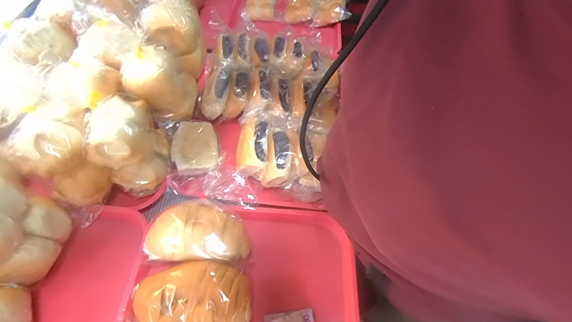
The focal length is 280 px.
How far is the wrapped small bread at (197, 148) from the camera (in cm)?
48.6
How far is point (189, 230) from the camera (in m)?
0.367
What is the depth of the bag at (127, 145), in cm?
43.9
